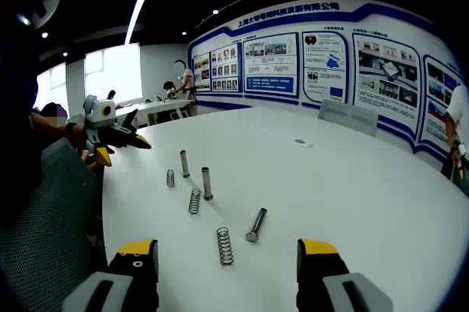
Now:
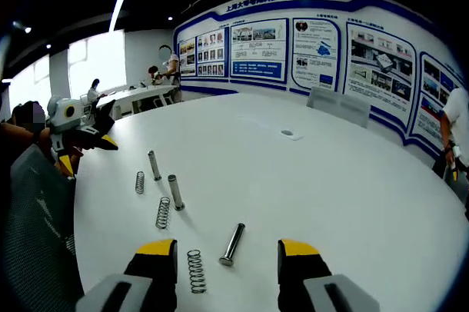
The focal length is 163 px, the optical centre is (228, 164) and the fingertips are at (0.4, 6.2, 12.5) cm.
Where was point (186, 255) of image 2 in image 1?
[215, 233]
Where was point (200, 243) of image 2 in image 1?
[227, 224]
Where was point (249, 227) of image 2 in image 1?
[269, 212]
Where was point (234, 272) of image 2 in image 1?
[258, 246]
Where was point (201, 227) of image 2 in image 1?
[228, 212]
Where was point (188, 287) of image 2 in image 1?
[218, 260]
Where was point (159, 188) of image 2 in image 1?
[189, 183]
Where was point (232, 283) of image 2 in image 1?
[257, 256]
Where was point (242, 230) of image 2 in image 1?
[264, 213]
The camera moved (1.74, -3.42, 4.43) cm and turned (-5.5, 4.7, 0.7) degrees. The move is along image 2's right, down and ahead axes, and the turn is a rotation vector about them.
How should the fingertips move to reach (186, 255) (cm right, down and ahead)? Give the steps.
In image 1: (215, 233)
Lens distortion: too large to triangulate
Depth by eye: about 16.9 cm
Right of the camera: about -5.0 cm
Down from the camera: about 10.9 cm
Offset = (right, down, depth) - fingertips = (-5.0, 10.9, 16.9) - (0.4, 6.2, 12.5) = (-5.4, 4.7, 4.4) cm
Between the fingers? no
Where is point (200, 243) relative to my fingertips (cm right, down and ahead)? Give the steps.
In image 1: (227, 224)
Lens distortion: too large to triangulate
Depth by eye: about 18.4 cm
Right of the camera: about -3.5 cm
Down from the camera: about 9.9 cm
Offset = (right, down, depth) - fingertips = (-3.5, 9.9, 18.4) - (0.4, 6.2, 12.5) = (-3.9, 3.7, 5.9) cm
Between the fingers? no
